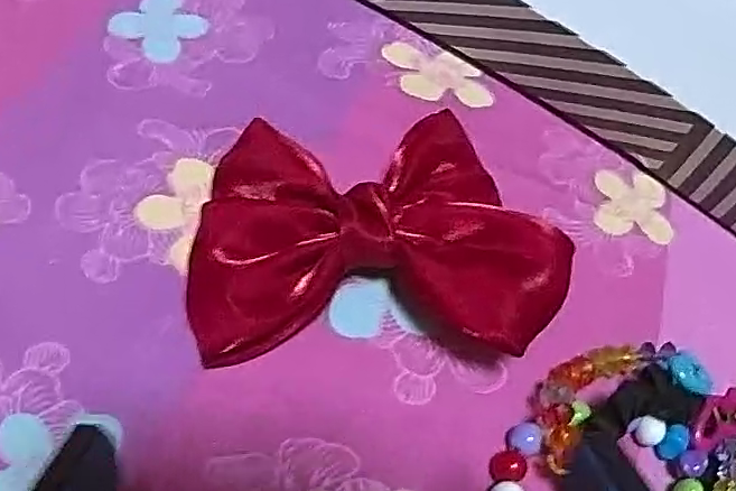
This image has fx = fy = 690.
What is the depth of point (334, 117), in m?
0.237
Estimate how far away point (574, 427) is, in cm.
17.7
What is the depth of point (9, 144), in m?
0.206
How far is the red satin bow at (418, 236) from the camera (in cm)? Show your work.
True span ≈ 10.6 cm
Edge pixels: (192, 243), (562, 232)
Span in the image = sqrt((562 - 192)^2 + (243 - 232)^2) = 370 px
Depth = focal length * true span / span in the image = 690 * 10.6 / 370 = 19.8 cm
